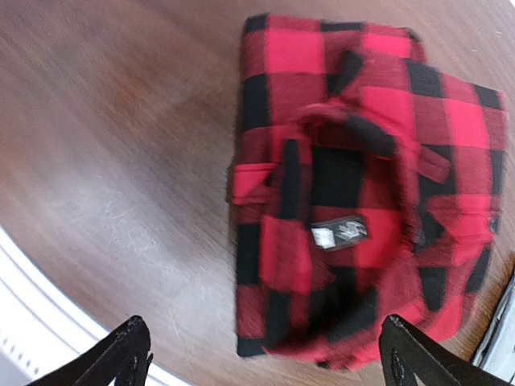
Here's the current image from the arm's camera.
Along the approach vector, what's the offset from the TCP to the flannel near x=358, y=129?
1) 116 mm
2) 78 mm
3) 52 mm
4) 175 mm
2
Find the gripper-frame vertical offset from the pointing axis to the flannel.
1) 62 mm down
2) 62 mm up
2
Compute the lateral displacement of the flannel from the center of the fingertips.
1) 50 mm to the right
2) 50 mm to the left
1
